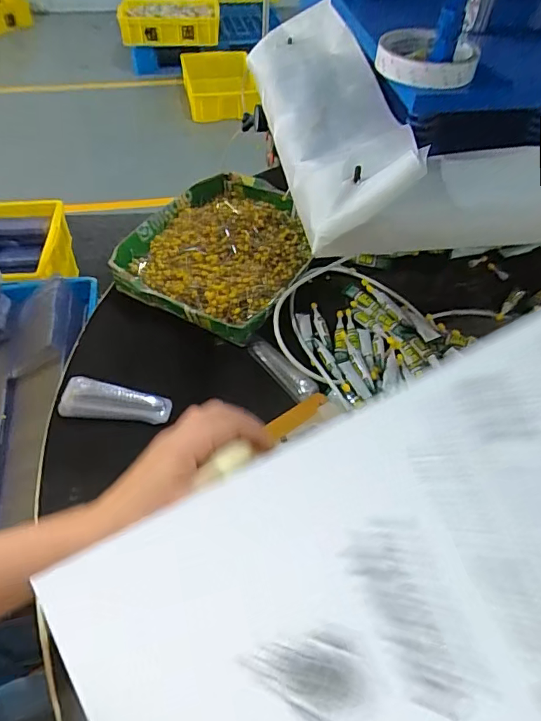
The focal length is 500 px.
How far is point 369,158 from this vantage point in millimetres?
463

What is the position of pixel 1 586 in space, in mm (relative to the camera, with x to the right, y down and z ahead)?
(-161, 135, 300)

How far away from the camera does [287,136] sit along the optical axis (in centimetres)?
54.0

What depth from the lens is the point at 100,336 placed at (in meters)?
0.58

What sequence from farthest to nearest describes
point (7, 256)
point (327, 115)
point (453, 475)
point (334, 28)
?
point (7, 256) → point (334, 28) → point (327, 115) → point (453, 475)

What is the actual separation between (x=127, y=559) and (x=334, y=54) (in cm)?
69.0

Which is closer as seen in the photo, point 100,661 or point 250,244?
point 100,661

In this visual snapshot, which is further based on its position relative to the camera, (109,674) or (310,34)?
(310,34)

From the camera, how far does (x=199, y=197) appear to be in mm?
716

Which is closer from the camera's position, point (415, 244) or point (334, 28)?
point (415, 244)

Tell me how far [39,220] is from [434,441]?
5.367 feet

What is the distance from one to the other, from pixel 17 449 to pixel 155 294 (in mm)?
344

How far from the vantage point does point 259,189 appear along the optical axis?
0.75 meters

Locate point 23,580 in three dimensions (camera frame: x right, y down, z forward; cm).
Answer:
(-14.9, 13.3, 30.3)

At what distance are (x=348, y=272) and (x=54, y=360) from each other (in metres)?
0.46

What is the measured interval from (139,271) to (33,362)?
0.848 feet

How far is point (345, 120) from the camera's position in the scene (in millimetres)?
553

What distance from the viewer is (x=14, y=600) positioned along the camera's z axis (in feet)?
0.99

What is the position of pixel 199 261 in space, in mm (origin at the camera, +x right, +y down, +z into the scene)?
(-87, -121, 612)

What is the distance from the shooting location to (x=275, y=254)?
66.2 centimetres

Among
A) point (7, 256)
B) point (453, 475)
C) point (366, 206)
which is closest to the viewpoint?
point (453, 475)

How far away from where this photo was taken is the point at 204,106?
2649 millimetres
